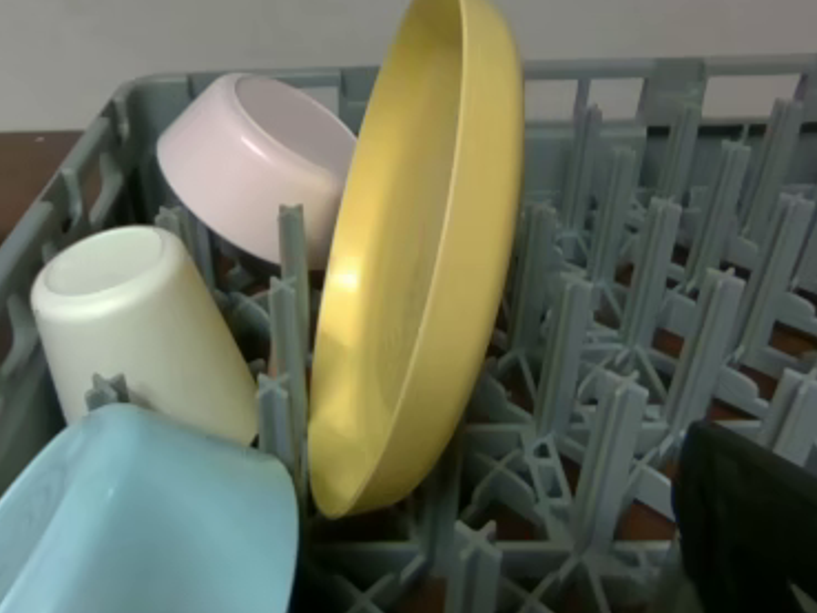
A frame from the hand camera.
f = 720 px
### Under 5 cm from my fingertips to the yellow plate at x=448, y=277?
nope

